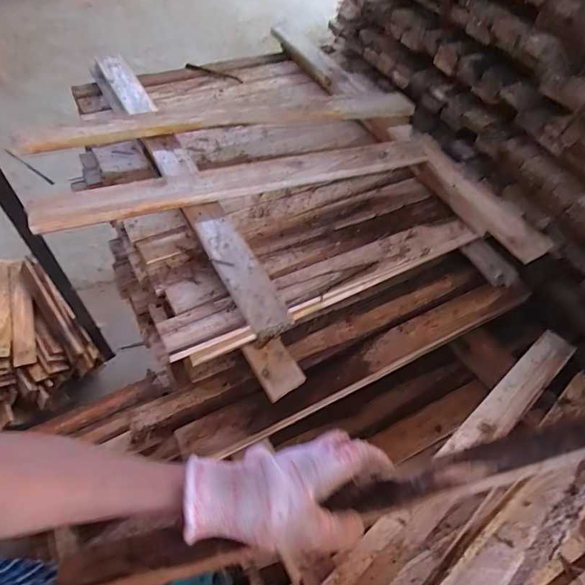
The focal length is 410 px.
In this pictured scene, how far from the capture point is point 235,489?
311mm

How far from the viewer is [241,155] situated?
595 millimetres

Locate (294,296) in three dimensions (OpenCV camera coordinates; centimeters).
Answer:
(0.2, 0.4, 45.9)

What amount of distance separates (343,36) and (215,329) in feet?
2.186

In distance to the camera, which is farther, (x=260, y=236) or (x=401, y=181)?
(x=401, y=181)

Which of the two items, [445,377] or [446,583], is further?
[445,377]

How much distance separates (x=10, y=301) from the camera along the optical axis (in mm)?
1708

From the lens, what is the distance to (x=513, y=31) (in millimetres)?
494

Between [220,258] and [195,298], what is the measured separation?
0.051 m

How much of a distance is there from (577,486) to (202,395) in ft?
1.302

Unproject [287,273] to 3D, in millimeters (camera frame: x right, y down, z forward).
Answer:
(-6, -22, 477)

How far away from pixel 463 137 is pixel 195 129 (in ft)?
1.427

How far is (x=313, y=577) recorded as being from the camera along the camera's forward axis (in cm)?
38.2

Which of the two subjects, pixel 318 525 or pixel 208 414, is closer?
pixel 318 525

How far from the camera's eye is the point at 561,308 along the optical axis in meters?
0.578

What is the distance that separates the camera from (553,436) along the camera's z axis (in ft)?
1.335

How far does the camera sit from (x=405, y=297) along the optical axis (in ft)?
1.784

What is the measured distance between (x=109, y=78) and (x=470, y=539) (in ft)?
2.630

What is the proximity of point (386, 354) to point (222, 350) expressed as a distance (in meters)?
0.194

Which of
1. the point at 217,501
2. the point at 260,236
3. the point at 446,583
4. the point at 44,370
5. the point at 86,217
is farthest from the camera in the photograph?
the point at 44,370

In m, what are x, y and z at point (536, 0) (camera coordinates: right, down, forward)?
(0.277, -0.331, 0.462)

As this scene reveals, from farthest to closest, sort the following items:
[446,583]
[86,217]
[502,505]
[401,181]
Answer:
[401,181] → [86,217] → [502,505] → [446,583]

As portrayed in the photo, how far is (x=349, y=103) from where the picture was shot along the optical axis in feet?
2.021
